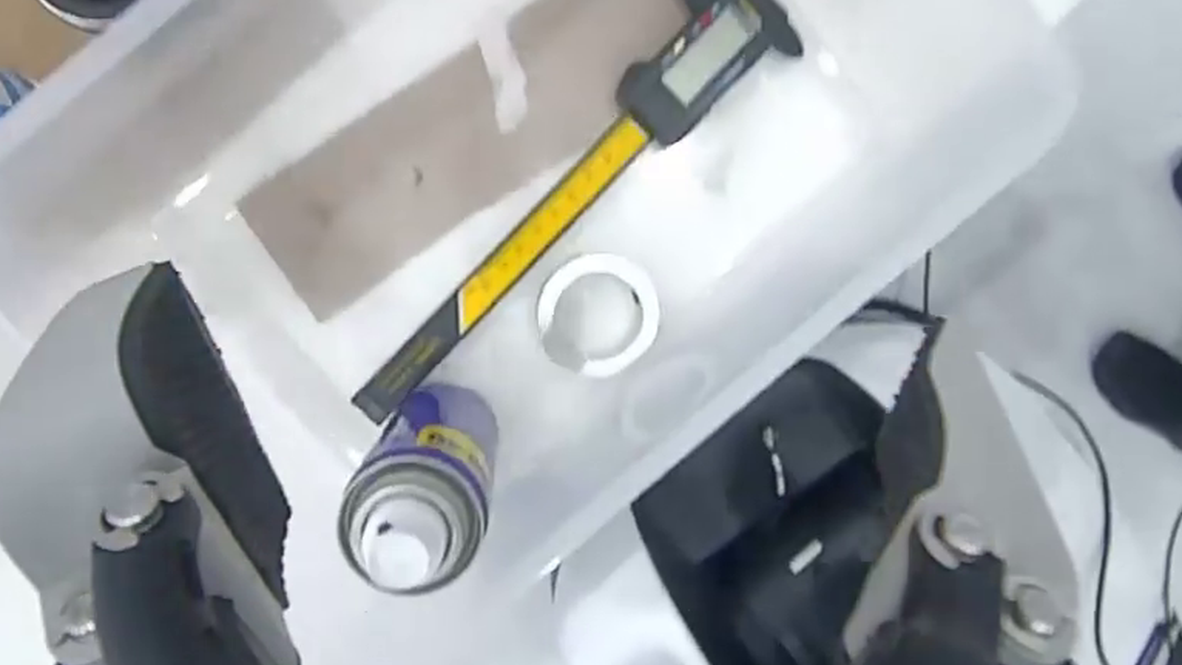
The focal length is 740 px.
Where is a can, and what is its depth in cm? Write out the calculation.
Pixel: (415, 502)
Edges: (368, 454), (485, 527)
Span in the image = √((485 − 368)² + (527 − 454)²) = 138 px
True span ≈ 4.1 cm
Distance = focal length × true span ÷ span in the image = 740 × 4.1 ÷ 138 = 22.0 cm
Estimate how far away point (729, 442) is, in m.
0.827
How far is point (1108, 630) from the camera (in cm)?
73.9
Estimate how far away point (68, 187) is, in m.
0.233
